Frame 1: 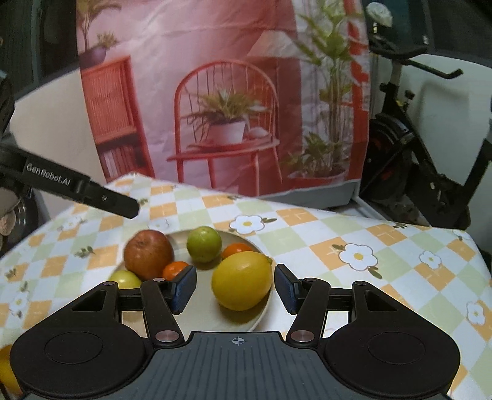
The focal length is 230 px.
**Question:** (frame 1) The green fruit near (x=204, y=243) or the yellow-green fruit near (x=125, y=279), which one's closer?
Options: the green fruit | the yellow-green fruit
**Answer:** the yellow-green fruit

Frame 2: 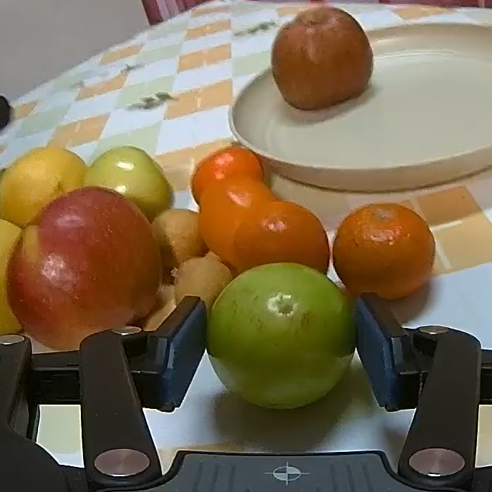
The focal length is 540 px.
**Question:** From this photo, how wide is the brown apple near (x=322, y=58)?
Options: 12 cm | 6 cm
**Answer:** 6 cm

